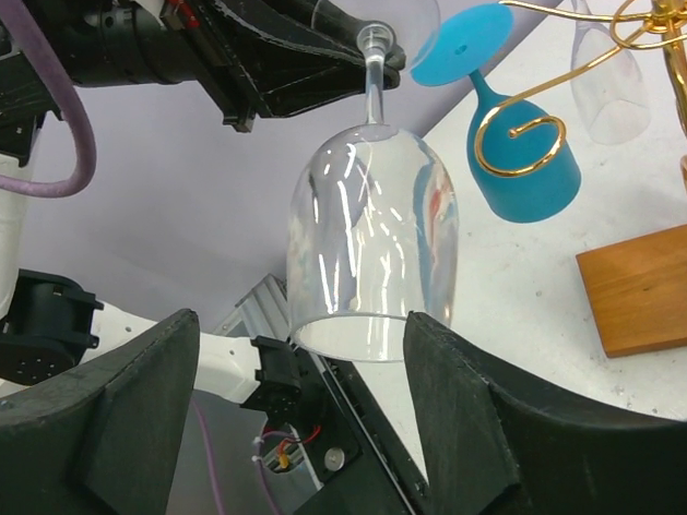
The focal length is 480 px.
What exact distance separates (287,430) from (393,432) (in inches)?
6.59

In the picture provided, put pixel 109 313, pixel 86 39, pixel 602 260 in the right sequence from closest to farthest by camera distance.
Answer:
1. pixel 86 39
2. pixel 109 313
3. pixel 602 260

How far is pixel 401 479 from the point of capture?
1.819 feet

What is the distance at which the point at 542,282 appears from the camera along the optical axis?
0.583 metres

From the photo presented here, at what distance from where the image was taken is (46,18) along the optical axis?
26.1 centimetres

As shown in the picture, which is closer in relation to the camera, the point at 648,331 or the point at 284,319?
the point at 648,331

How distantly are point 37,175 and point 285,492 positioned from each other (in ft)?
1.770

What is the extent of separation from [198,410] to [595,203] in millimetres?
683

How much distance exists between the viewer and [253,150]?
28.75 inches

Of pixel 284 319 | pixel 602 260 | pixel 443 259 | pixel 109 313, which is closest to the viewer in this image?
pixel 443 259

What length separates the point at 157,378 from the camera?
10.2 cm

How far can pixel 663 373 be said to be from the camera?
46.9 centimetres

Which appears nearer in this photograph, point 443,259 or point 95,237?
point 443,259

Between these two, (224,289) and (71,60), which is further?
(224,289)

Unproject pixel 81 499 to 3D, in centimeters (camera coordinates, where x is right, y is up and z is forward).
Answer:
(-3.9, -3.6, 6.7)

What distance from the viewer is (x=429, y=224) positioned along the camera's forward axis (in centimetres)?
17.5

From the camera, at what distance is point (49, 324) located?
16.07 inches

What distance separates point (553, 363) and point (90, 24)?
0.521 meters

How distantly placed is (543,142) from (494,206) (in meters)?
0.071

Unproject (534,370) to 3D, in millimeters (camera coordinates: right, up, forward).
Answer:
(209, -124, 535)

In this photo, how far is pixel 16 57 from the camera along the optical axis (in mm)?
252

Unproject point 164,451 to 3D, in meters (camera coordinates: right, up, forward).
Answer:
(-0.042, -0.046, 0.108)

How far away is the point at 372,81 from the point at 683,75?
0.198 m
